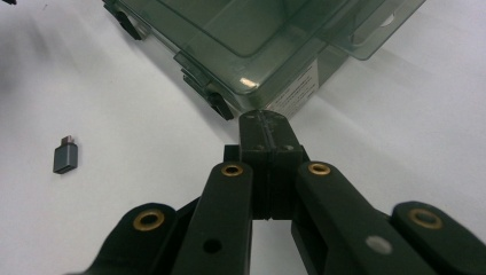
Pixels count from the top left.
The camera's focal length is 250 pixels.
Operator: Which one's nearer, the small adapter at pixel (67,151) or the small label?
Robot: the small label
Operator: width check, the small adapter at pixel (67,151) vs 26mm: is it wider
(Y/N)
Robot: N
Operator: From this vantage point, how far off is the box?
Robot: 101mm
